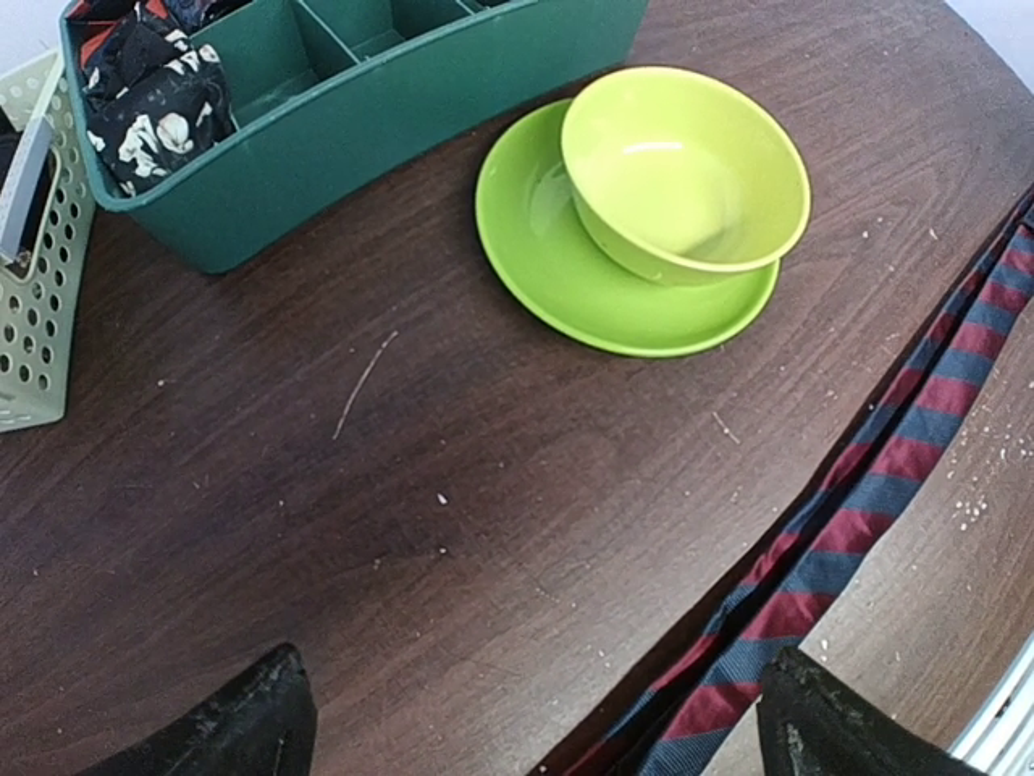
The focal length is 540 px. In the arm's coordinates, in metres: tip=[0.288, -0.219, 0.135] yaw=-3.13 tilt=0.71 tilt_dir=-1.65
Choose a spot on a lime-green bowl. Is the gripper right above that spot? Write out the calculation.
Lime-green bowl: pixel (690, 181)
Going straight down, the gripper lands at: (514, 616)
Offset right in the image ≈ 0.085 m
Offset up in the image ≈ 0.201 m
Image right, in the arm's axes = (cos(yaw), sin(yaw)) = (cos(-3.13), sin(-3.13)) = (-1.000, -0.012)
Image up, in the arm's axes = (-sin(yaw), cos(yaw)) = (0.012, -1.000)
Move = offset right × image right + offset up × image up = 0.085 × (-1.000, -0.012) + 0.201 × (0.012, -1.000) = (-0.083, -0.202) m
Target = tip + move = (0.288, -0.219) + (-0.083, -0.202) = (0.205, -0.421) m
Distance to move = √((-0.083)² + (-0.202)²) = 0.218 m
Lined up (within 0.02 m)? 0.218 ≥ 0.02, so no
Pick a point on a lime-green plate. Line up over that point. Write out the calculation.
Lime-green plate: pixel (551, 265)
Going straight down, the gripper lands at: (514, 616)
Offset right in the image ≈ 0.015 m
Offset up in the image ≈ 0.153 m
Image right, in the arm's axes = (cos(yaw), sin(yaw)) = (cos(-3.13), sin(-3.13)) = (-1.000, -0.012)
Image up, in the arm's axes = (-sin(yaw), cos(yaw)) = (0.012, -1.000)
Move = offset right × image right + offset up × image up = 0.015 × (-1.000, -0.012) + 0.153 × (0.012, -1.000) = (-0.013, -0.153) m
Target = tip + move = (0.288, -0.219) + (-0.013, -0.153) = (0.275, -0.372) m
Distance to move = √((-0.013)² + (-0.153)²) = 0.154 m
Lined up before the move (within 0.02 m)? 0.154 ≥ 0.02, so no
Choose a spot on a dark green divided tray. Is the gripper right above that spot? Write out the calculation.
Dark green divided tray: pixel (346, 88)
Going straight down, the gripper lands at: (514, 616)
Offset right in the image ≈ -0.072 m
Offset up in the image ≈ 0.193 m
Image right, in the arm's axes = (cos(yaw), sin(yaw)) = (cos(-3.13), sin(-3.13)) = (-1.000, -0.012)
Image up, in the arm's axes = (-sin(yaw), cos(yaw)) = (0.012, -1.000)
Move = offset right × image right + offset up × image up = -0.072 × (-1.000, -0.012) + 0.193 × (0.012, -1.000) = (0.074, -0.192) m
Target = tip + move = (0.288, -0.219) + (0.074, -0.192) = (0.362, -0.411) m
Distance to move = √(0.074² + (-0.192)²) = 0.206 m
Lined up (within 0.02 m)? 0.206 ≥ 0.02, so no
